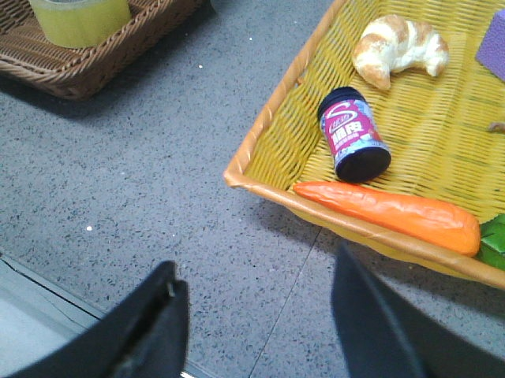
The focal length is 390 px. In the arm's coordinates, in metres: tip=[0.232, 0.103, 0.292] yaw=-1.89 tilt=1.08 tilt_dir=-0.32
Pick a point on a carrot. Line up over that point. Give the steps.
Carrot: at (437, 222)
Spot straight below the gripper: below the picture
Error right in the picture ~ 0.129 m
Error up in the picture ~ 0.108 m
Picture right, in the arm's axes = (cos(yaw), sin(yaw)) = (cos(-1.89), sin(-1.89)) = (-0.314, -0.949)
Picture up, in the arm's axes = (-sin(yaw), cos(yaw)) = (0.949, -0.314)
Move = error right * picture right + error up * picture up = 0.129 * (-0.314, -0.949) + 0.108 * (0.949, -0.314) = (0.062, -0.156) m
New position = tip + move = (0.232, 0.103) + (0.062, -0.156) = (0.294, -0.053) m
Distance to move = sqrt(0.062**2 + (-0.156)**2) = 0.168 m
Lined up before the move (within 0.02 m)? 0.168 >= 0.02, so no
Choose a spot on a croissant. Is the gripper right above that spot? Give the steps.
Croissant: at (395, 43)
Spot straight below the gripper: below the picture
Error right in the picture ~ 0.149 m
Error up in the picture ~ 0.325 m
Picture right, in the arm's axes = (cos(yaw), sin(yaw)) = (cos(-1.89), sin(-1.89)) = (-0.314, -0.949)
Picture up, in the arm's axes = (-sin(yaw), cos(yaw)) = (0.949, -0.314)
Move = error right * picture right + error up * picture up = 0.149 * (-0.314, -0.949) + 0.325 * (0.949, -0.314) = (0.262, -0.243) m
New position = tip + move = (0.232, 0.103) + (0.262, -0.243) = (0.494, -0.140) m
Distance to move = sqrt(0.262**2 + (-0.243)**2) = 0.357 m
Lined up (within 0.02 m)? 0.357 >= 0.02, so no
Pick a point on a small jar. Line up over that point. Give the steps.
Small jar: at (361, 157)
Spot straight below the gripper: below the picture
Error right in the picture ~ 0.086 m
Error up in the picture ~ 0.172 m
Picture right, in the arm's axes = (cos(yaw), sin(yaw)) = (cos(-1.89), sin(-1.89)) = (-0.314, -0.949)
Picture up, in the arm's axes = (-sin(yaw), cos(yaw)) = (0.949, -0.314)
Move = error right * picture right + error up * picture up = 0.086 * (-0.314, -0.949) + 0.172 * (0.949, -0.314) = (0.136, -0.136) m
New position = tip + move = (0.232, 0.103) + (0.136, -0.136) = (0.368, -0.033) m
Distance to move = sqrt(0.136**2 + (-0.136)**2) = 0.192 m
Lined up before the move (within 0.02 m)? 0.192 >= 0.02, so no
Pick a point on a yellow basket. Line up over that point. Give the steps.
Yellow basket: at (432, 120)
Spot straight below the gripper: below the picture
Error right in the picture ~ 0.181 m
Error up in the picture ~ 0.256 m
Picture right, in the arm's axes = (cos(yaw), sin(yaw)) = (cos(-1.89), sin(-1.89)) = (-0.314, -0.949)
Picture up, in the arm's axes = (-sin(yaw), cos(yaw)) = (0.949, -0.314)
Move = error right * picture right + error up * picture up = 0.181 * (-0.314, -0.949) + 0.256 * (0.949, -0.314) = (0.186, -0.252) m
New position = tip + move = (0.232, 0.103) + (0.186, -0.252) = (0.418, -0.149) m
Distance to move = sqrt(0.186**2 + (-0.252)**2) = 0.313 m
Lined up before the move (within 0.02 m)? 0.313 >= 0.02, so no
